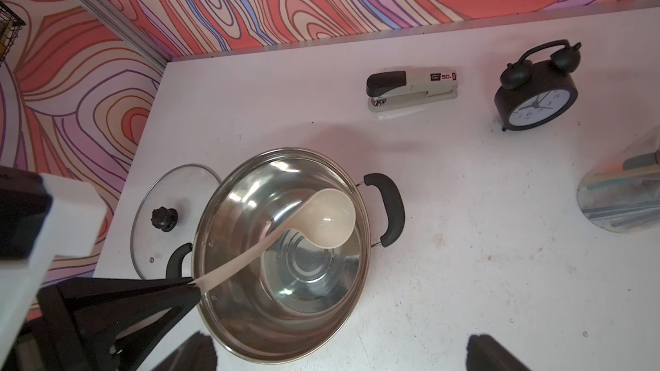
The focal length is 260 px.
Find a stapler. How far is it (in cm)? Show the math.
Pixel: (398, 89)
Edges: (367, 94), (456, 80)
Apparent size = sqrt((456 - 367)^2 + (94 - 80)^2) = 90 px
True size ≈ 14.5 cm
Depth = focal length * true size / apparent size = 260 * 14.5 / 90 = 41.9 cm
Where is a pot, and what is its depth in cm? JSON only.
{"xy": [281, 307], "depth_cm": 43.3}
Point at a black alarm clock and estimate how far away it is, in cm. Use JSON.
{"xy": [537, 94], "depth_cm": 33.7}
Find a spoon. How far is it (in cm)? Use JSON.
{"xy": [323, 218], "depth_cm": 35.2}
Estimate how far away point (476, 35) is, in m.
0.475
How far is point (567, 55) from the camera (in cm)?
31.8
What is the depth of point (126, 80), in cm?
67.3
